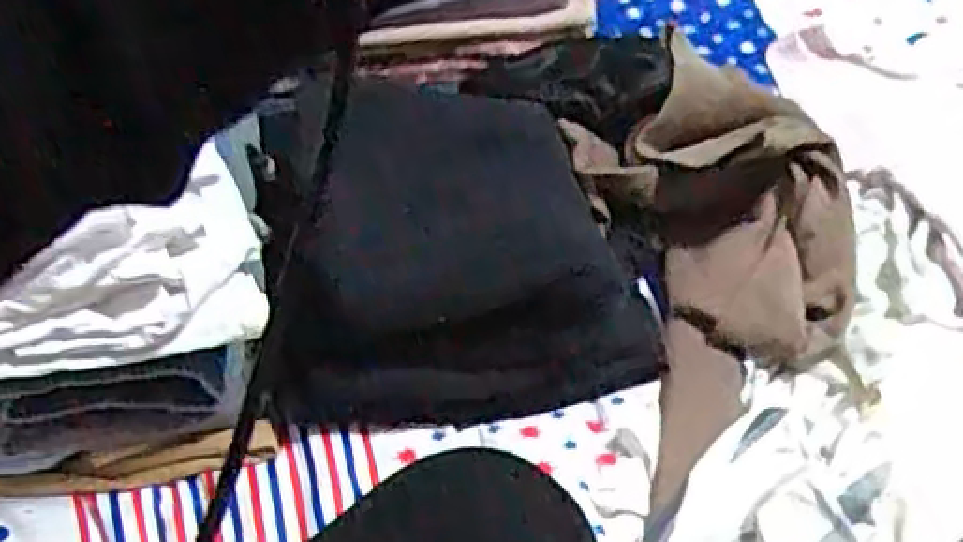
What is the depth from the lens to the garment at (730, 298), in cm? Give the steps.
Opposite edges: (674, 30), (654, 510)
Actual size across the view ≈ 35.8 cm
Size in the image = √((674 − 654)² + (510 − 30)²) = 480 px
Focal length ≈ 1070 px
Depth = focal length × actual size ÷ size in the image = 1070 × 35.8 ÷ 480 = 79.8 cm
